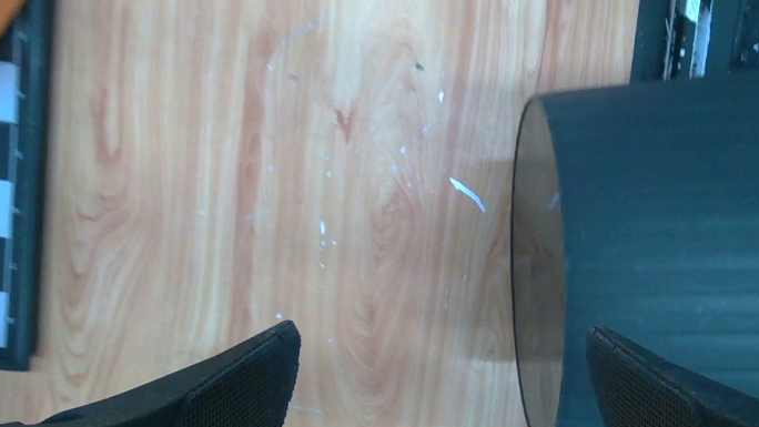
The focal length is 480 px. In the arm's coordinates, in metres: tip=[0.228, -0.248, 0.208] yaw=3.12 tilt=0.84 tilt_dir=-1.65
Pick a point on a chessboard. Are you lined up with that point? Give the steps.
Chessboard: at (8, 67)
Where the gripper would land if lowered straight down: (425, 285)
Error right in the image ≈ -0.263 m
Error up in the image ≈ 0.134 m
Image right, in the arm's axes = (cos(yaw), sin(yaw)) = (cos(3.12), sin(3.12)) = (-1.000, 0.022)
Image up, in the arm's axes = (-sin(yaw), cos(yaw)) = (-0.022, -1.000)
Move = error right × image right + error up × image up = -0.263 × (-1.000, 0.022) + 0.134 × (-0.022, -1.000) = (0.260, -0.140) m
New position = tip + move = (0.228, -0.248) + (0.260, -0.140) = (0.488, -0.388) m
Length of the move = √(0.260² + (-0.140)²) = 0.295 m
Lined up (within 0.02 m)? 0.295 ≥ 0.02, so no
